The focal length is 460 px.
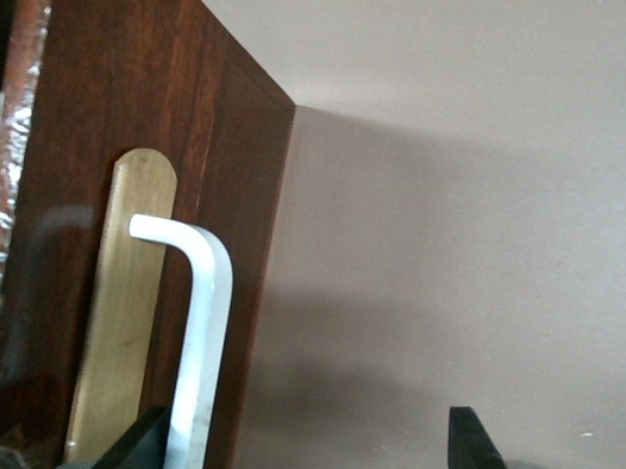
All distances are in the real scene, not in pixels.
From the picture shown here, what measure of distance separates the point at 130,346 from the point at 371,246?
0.153m

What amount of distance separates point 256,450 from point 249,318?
0.084 metres

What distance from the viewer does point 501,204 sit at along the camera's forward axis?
0.254 m

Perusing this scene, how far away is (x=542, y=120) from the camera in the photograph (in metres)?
0.251

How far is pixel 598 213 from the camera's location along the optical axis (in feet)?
0.779

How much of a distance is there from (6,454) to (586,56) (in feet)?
1.004

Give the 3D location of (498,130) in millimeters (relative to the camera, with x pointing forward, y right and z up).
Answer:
(259, 105, 59)

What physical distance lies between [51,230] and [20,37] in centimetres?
5.0

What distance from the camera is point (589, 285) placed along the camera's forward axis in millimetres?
235

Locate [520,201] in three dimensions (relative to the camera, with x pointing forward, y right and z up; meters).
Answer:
(0.251, 0.116, 0.018)

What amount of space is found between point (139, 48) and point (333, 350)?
0.190m

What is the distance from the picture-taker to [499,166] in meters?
0.256

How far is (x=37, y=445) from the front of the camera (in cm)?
13.5

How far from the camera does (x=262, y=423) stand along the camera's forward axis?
11.26 inches

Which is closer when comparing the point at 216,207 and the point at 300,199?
the point at 216,207

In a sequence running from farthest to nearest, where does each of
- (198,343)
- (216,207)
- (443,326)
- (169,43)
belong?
(443,326) > (216,207) > (169,43) > (198,343)

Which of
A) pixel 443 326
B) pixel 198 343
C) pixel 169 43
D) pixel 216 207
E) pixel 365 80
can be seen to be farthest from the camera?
pixel 365 80

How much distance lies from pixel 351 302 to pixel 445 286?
0.056m

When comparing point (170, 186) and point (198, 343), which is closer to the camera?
point (198, 343)

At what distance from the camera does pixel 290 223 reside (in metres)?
0.293

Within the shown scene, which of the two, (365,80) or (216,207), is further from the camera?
(365,80)

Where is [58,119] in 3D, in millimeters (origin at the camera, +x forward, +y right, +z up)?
(132, -70, 31)

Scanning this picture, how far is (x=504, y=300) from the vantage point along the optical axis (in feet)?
0.813
